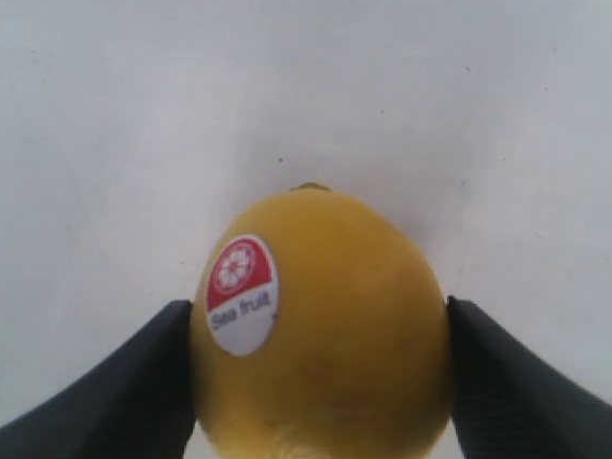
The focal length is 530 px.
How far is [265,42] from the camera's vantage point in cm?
16.9

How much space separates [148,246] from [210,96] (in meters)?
0.050

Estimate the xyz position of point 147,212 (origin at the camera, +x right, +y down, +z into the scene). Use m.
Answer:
(-0.047, -0.005, 0.157)

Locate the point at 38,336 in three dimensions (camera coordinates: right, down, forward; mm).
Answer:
(-73, 29, 149)

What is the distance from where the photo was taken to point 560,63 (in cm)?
17.3

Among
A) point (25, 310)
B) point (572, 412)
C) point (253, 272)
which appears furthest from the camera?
point (25, 310)

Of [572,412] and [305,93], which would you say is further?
[305,93]

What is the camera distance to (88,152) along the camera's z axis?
160mm

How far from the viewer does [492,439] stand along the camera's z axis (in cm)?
9.3

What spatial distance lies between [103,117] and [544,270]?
0.140 meters

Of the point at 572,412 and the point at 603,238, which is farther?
the point at 603,238

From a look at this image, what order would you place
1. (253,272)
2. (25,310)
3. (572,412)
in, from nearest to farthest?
(572,412)
(253,272)
(25,310)

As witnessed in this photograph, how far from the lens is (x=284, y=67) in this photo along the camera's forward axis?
0.551 feet

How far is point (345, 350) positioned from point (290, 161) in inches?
3.20

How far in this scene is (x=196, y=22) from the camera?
0.170 metres

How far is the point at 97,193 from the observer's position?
157 mm

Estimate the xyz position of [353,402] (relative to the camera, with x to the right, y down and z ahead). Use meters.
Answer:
(0.008, 0.029, 0.092)

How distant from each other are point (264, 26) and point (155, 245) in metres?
0.079

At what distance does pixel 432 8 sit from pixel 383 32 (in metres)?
0.020

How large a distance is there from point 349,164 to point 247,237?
0.065 metres

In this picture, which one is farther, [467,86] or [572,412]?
[467,86]

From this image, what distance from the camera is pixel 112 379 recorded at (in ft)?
0.281

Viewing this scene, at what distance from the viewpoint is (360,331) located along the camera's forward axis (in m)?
0.094
